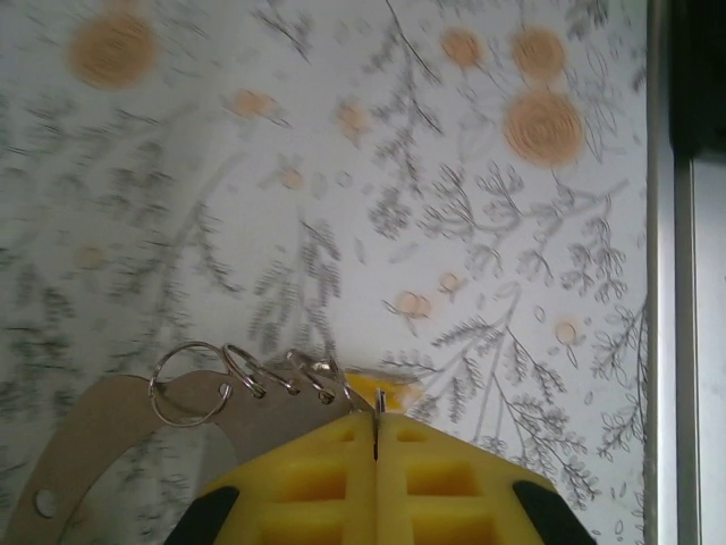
**Looking at this photo, is the brown card tag near (90, 443) or the surface at (414, 477) farther from where the picture was taken? Reply in plain English.**
Between the brown card tag near (90, 443) and the surface at (414, 477), the object deeper in the scene is the brown card tag near (90, 443).

**How far from the camera would you say the surface at (213, 63) is? Reply in plain English.**
Along the camera's viewing axis, the surface at (213, 63) is 8.0 inches out.

**depth of the surface at (191, 240)
Reply in plain English.**
The distance from the camera to the surface at (191, 240) is 7.3 inches.

**By how much does the camera's distance to the surface at (676, 51) exceed its distance to the surface at (217, 245)? Reply in plain English.**
Relative to the camera, the surface at (676, 51) is deeper than the surface at (217, 245) by 1.4 inches.

**What's the range from the camera to the surface at (615, 223)? Reply in plain English.**
The surface at (615, 223) has a depth from the camera of 7.9 inches.

**What distance is there between the surface at (217, 245) and the brown card tag near (90, 443)? Reply in plain English.**
A string stretched from the surface at (217, 245) to the brown card tag near (90, 443) would measure 3.5 inches.

**The surface at (424, 455) closer than 1 inch to the lens?**
No.

**Estimate how far the surface at (213, 63) lies from the surface at (615, 223) in the physical scene. Reply in plain English.**
The distance separating the surface at (615, 223) and the surface at (213, 63) is roughly 7.8 inches.

